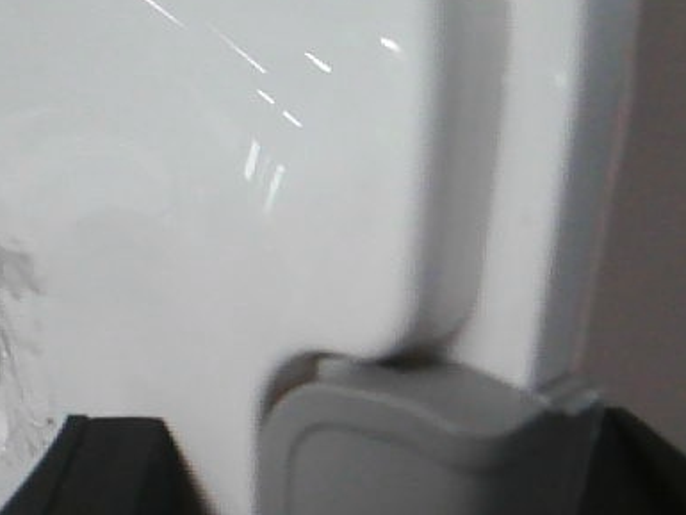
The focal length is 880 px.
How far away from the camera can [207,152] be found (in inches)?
3.42

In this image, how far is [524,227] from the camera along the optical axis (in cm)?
7.6

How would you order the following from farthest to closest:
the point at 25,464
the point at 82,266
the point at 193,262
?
the point at 25,464 > the point at 82,266 > the point at 193,262

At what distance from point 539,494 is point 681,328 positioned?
3.0cm

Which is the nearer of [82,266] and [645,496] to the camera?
[645,496]

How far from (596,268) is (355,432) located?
26 mm

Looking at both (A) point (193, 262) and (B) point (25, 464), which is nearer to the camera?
(A) point (193, 262)

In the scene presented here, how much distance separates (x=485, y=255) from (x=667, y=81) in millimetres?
21

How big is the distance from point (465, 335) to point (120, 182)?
43 millimetres

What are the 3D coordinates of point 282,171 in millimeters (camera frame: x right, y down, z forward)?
(-6, -8, 80)

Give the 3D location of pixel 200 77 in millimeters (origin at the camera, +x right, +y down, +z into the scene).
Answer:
(-14, -17, 84)

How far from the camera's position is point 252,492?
98mm

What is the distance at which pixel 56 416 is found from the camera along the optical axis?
136mm

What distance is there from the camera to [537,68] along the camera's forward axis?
0.069 metres

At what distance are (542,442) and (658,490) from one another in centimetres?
1.6

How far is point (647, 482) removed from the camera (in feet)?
0.288

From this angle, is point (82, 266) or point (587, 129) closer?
point (587, 129)

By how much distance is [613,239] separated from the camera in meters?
0.080

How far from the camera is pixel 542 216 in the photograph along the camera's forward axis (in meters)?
0.075

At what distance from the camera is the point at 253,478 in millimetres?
98

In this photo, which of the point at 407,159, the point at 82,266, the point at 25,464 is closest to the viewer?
the point at 407,159

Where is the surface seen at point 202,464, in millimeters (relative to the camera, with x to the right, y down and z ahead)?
(-17, 25, 107)

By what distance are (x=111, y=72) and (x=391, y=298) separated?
4.1cm
